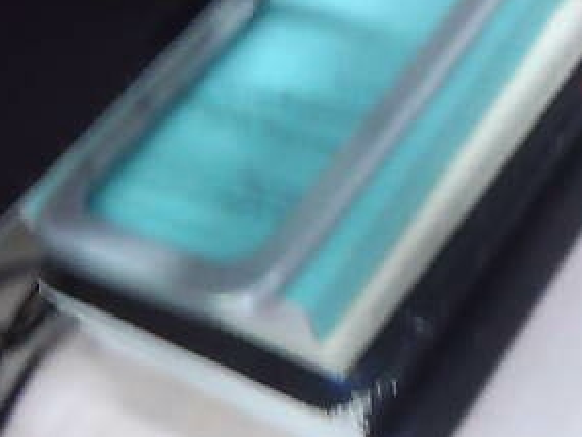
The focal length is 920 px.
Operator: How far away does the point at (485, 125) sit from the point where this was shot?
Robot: 43.8 centimeters
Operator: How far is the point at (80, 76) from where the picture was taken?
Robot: 33.2 centimeters
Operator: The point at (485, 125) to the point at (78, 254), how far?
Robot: 19.6 centimeters
